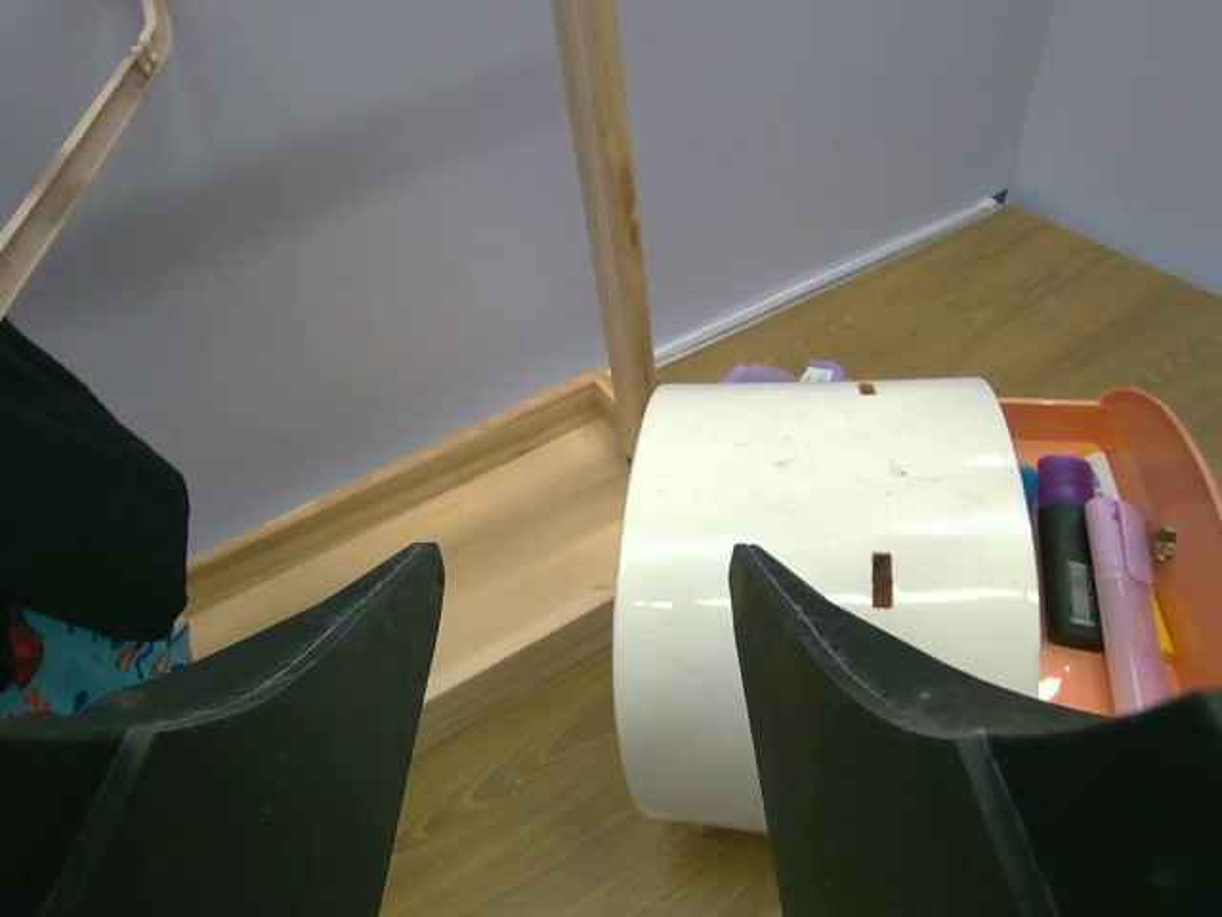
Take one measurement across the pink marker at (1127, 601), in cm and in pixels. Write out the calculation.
Physical span ≈ 2.1 cm
Endpoints: (1101, 606), (1152, 598)
Span in the image = sqrt((1152 - 1101)^2 + (606 - 598)^2) = 52 px
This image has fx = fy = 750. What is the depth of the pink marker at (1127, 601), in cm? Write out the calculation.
Distance from the camera = focal length * physical span / span in the image = 750 * 2.1 / 52 = 30.3 cm
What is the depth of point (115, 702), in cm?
7.5
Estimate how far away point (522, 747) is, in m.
0.518
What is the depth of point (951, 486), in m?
0.306
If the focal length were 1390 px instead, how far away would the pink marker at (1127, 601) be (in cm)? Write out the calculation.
Distance from the camera = focal length * physical span / span in the image = 1390 * 2.1 / 52 = 56.1 cm
